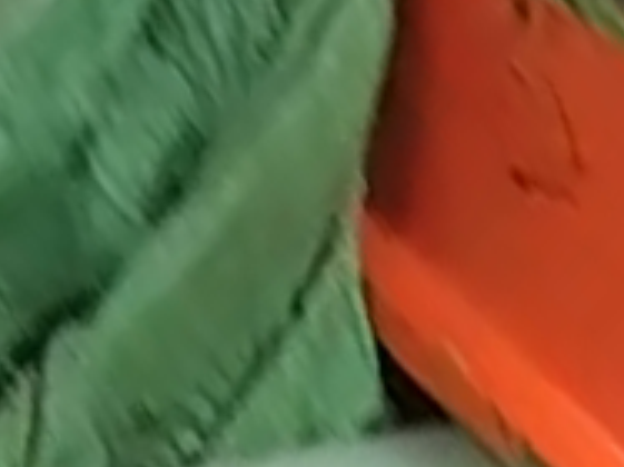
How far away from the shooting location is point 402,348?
0.789m

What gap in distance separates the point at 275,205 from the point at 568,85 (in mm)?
117

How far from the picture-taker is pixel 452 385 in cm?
75.1

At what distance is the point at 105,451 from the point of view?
0.756 meters

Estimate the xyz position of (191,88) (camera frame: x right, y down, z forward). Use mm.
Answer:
(-49, -60, 834)

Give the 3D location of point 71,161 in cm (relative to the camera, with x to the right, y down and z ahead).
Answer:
(-9.6, -2.9, 81.2)

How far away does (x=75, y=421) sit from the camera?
2.429 ft

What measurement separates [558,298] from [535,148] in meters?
0.055

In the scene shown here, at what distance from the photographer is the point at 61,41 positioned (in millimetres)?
776

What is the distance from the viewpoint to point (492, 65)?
2.387 feet

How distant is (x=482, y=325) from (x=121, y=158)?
0.567 feet

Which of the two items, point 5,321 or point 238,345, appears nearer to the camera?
point 238,345

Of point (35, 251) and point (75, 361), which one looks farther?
point (35, 251)

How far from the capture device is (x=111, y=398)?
74.2 cm

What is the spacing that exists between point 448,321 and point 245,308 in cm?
7.9

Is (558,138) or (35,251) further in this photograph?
(35,251)

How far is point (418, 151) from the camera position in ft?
2.548

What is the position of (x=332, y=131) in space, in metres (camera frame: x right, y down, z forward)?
(0.008, -0.038, 0.742)

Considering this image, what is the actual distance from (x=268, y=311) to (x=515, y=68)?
132 millimetres

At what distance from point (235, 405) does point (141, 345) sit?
0.185 ft

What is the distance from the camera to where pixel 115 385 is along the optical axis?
0.737m
